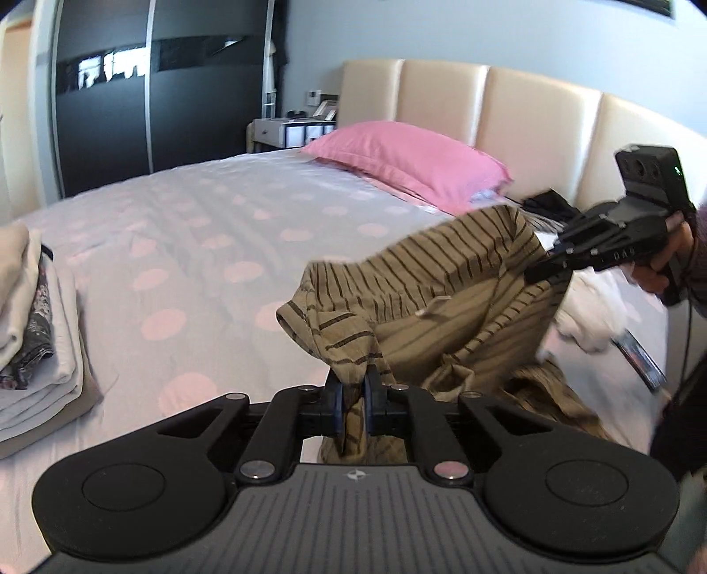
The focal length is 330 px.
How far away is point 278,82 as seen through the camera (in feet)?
6.77

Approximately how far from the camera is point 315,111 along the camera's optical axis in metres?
1.87

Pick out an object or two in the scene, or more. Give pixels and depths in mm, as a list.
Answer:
- bed [212, 230]: 696 mm
- cream headboard [530, 111]: 950 mm
- pink pillow [411, 164]: 1018 mm

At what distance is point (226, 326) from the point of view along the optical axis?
1.434 feet

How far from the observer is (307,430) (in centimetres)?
9.2

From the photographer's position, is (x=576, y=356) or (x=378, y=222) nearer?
(x=576, y=356)

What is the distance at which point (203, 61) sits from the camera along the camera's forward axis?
5.378ft

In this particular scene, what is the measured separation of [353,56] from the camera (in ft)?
5.09

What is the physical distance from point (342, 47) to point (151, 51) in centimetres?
125.5

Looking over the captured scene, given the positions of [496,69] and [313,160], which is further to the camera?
[313,160]

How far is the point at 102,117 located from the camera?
4.525 feet

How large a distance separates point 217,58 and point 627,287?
251.3 centimetres

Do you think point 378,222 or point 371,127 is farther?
point 371,127

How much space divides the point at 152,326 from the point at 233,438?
431 mm

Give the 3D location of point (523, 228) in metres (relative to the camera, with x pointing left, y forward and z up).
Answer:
(-0.140, 0.256, 0.055)

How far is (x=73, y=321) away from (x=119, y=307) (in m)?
0.13

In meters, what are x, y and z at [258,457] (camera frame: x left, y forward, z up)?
(0.021, 0.062, -0.035)

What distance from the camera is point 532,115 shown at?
95.1 cm
